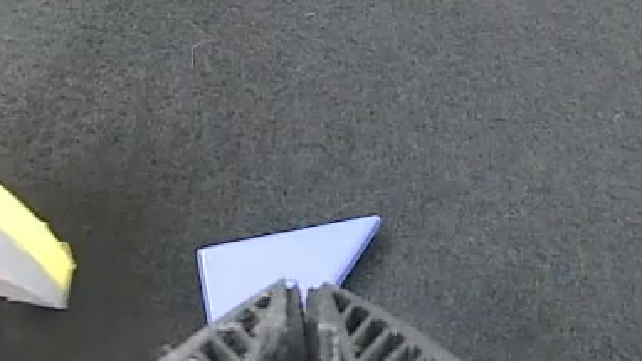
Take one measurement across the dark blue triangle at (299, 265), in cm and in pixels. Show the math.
True size ≈ 4.0 cm
Edge pixels: (201, 285), (361, 254)
Size in pixels = √((361 − 201)² + (285 − 254)²) = 163 px
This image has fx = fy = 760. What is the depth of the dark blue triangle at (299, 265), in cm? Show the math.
Depth = focal length × true size / size in pixels = 760 × 4.0 / 163 = 18.7 cm
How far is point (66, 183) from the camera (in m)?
0.204
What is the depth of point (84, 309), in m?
0.190
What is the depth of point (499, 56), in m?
0.232
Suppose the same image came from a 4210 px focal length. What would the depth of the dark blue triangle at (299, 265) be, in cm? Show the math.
Depth = focal length × true size / size in pixels = 4210 × 4.0 / 163 = 103.3 cm
